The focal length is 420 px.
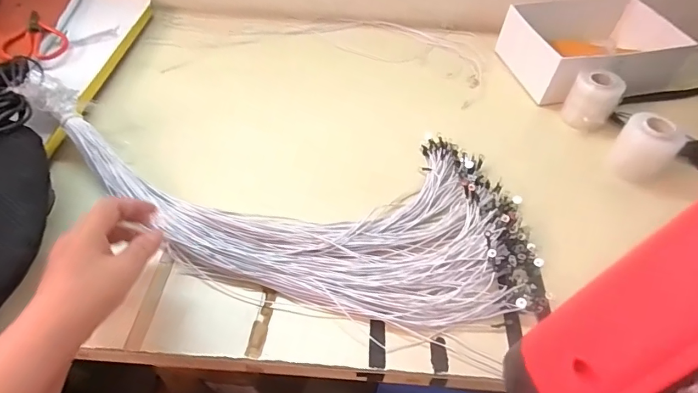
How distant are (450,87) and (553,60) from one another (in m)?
0.141

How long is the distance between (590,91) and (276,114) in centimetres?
42.5

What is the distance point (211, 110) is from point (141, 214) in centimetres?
25.4

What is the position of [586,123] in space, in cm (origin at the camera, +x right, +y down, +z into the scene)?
(31.5, -9.7, 56.4)

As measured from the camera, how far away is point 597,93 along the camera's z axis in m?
0.551

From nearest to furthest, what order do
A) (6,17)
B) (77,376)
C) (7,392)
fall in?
(7,392), (6,17), (77,376)

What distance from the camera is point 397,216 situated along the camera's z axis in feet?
1.507

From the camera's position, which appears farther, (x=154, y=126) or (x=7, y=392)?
(x=154, y=126)

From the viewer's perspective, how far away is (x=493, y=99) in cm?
61.4

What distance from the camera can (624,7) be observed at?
2.258ft

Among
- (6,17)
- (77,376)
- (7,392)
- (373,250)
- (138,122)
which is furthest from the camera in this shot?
(77,376)

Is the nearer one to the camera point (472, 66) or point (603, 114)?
point (603, 114)

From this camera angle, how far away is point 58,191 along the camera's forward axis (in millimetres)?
472

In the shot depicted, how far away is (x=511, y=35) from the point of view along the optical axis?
64.6 cm

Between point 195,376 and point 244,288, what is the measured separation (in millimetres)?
436

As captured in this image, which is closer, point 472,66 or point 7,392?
point 7,392

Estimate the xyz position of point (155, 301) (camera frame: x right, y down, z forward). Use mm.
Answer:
(-183, 99, 401)

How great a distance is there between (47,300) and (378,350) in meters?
0.258

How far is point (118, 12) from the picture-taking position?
2.111 feet

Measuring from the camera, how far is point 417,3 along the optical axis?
741 mm

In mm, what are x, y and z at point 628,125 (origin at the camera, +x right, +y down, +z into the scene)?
(339, -86, 514)

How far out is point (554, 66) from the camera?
56.6cm

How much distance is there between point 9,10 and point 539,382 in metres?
0.798
